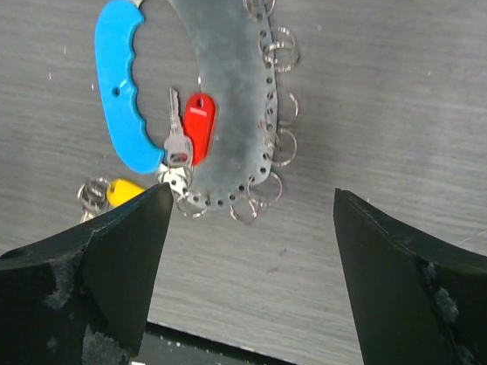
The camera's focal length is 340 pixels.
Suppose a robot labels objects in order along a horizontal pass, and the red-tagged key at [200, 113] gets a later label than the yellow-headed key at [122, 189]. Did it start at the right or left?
left

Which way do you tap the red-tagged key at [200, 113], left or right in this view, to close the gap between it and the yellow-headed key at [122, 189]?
left

